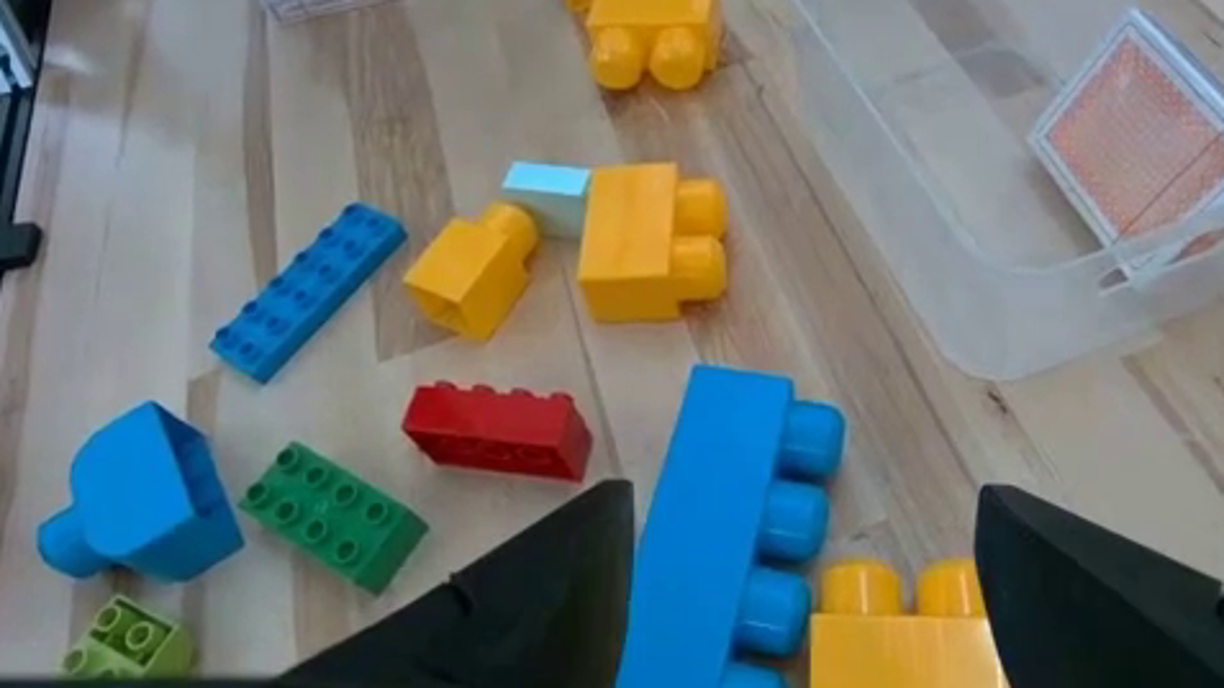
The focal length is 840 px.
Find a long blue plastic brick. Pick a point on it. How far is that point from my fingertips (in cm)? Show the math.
Where the fingertips would meet: at (808, 516), depth ≈ 10.9 cm
Long blue plastic brick: at (263, 335), depth ≈ 36.8 cm
Forward = object depth - fingertip depth = 36.8 - 10.9 = 25.9 cm
Right of the fingertips ≈ -21.7 cm
Down from the fingertips ≈ -3.6 cm
Distance = sqrt(forward^2 + right^2 + down^2) = sqrt(25.9^2 + (-21.7)^2 + (-3.6)^2) = 34.0 cm
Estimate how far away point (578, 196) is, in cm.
36.5
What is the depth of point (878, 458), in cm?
31.6
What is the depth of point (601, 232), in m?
0.35
